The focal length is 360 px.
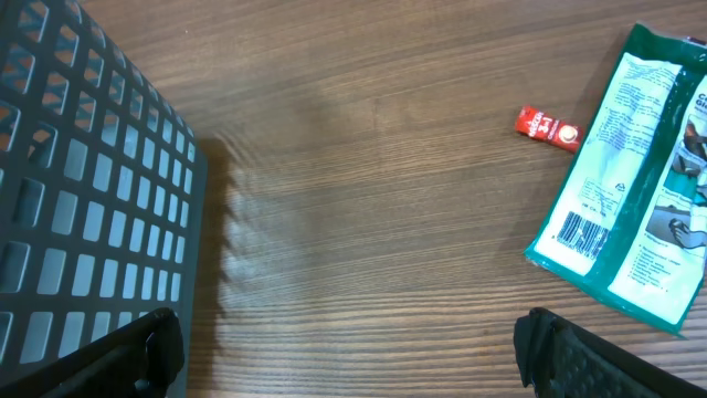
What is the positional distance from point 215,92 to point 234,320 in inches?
11.39

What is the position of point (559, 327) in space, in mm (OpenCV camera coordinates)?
(47, 29, 81)

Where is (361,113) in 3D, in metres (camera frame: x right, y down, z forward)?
(0.008, -0.102, 0.421)

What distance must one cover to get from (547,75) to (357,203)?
25.4 centimetres

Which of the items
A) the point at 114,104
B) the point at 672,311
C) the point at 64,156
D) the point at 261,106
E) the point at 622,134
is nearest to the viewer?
the point at 64,156

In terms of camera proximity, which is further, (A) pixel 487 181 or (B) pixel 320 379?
(A) pixel 487 181

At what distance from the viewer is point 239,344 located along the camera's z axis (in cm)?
36.5

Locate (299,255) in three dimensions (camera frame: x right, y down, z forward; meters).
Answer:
(-0.059, 0.059, 0.382)

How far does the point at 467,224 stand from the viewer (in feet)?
1.18

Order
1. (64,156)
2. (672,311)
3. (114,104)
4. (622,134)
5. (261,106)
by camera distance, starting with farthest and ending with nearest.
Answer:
(261,106)
(622,134)
(672,311)
(114,104)
(64,156)

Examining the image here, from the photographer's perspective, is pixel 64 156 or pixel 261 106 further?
pixel 261 106

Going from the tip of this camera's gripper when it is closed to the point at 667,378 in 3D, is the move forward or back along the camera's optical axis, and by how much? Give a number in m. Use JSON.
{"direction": "back", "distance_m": 0.035}

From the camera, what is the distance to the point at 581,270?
0.31 m

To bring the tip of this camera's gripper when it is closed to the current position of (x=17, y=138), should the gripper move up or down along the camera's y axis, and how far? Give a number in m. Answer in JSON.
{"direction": "up", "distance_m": 0.068}

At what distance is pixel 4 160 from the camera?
0.622 feet

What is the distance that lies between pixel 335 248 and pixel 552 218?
212mm

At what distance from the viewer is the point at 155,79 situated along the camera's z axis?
496 mm

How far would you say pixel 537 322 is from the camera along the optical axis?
91mm

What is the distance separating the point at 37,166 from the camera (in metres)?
0.21

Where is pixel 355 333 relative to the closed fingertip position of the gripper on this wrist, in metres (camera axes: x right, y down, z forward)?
(0.001, 0.096, 0.253)

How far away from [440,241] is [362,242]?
0.258 feet

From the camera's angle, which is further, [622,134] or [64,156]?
[622,134]

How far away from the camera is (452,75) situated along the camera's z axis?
1.360ft

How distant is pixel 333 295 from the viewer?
0.36 meters

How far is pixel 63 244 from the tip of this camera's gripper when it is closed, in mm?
219

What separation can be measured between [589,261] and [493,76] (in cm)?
22.0

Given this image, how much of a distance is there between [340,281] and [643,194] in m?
0.29
